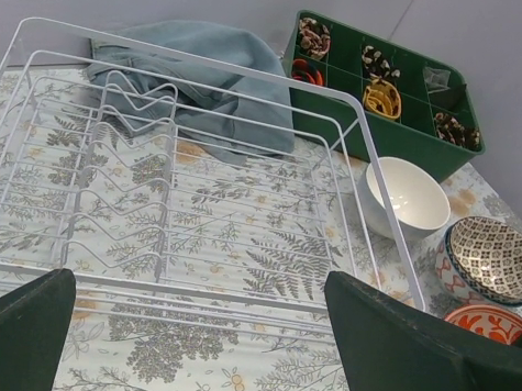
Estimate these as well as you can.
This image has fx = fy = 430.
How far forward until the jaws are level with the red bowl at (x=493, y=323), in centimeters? 10.6 cm.
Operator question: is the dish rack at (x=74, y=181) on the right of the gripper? No.
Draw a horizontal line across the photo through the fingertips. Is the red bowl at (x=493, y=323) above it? No.
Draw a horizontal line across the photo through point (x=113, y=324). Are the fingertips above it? Yes.
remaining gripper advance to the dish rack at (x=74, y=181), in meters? 0.272 m.
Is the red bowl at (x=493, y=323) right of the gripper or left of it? Right.
